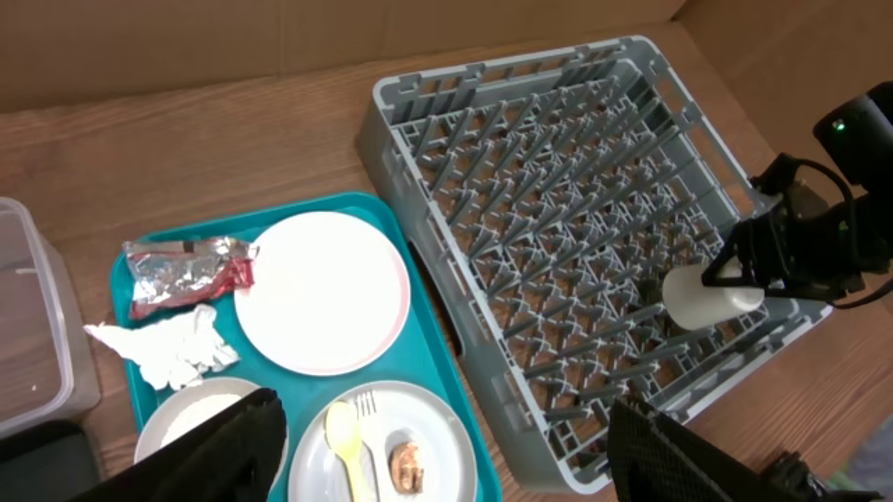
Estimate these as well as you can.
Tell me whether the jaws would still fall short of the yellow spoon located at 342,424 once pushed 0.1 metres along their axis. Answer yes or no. yes
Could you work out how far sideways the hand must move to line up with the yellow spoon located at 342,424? For the yellow spoon located at 342,424: 10.6 centimetres left.
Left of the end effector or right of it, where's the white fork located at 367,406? Left, as far as I can tell.
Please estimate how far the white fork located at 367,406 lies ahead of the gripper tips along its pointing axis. The white fork located at 367,406: 28.3 centimetres.
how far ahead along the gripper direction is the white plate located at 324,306 The white plate located at 324,306 is 35.5 centimetres ahead.
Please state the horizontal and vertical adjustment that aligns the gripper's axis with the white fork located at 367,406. Aligning the claw with the white fork located at 367,406 in the gripper's own frame takes 8.4 centimetres left and 28.1 centimetres down.
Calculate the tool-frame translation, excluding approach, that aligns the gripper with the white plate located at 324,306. Aligning the claw with the white plate located at 324,306 in the gripper's own frame takes 13.7 centimetres left and 20.3 centimetres down.
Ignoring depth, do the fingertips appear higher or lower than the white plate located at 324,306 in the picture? The fingertips are lower in the picture.
